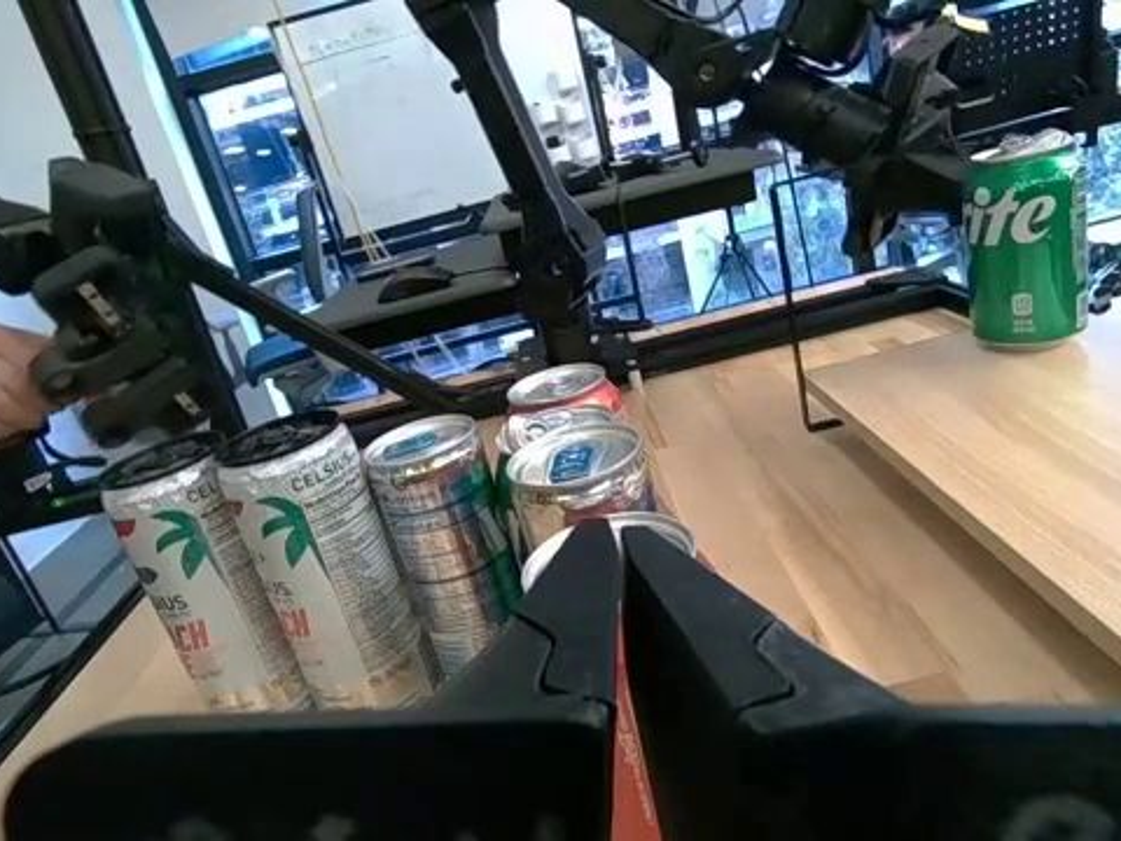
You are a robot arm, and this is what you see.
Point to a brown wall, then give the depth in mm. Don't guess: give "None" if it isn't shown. None
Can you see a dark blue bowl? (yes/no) No
Need the green canned beverage seen at (1026,234)'s length. Don't guess: give "None" if it isn't shown. 128 mm
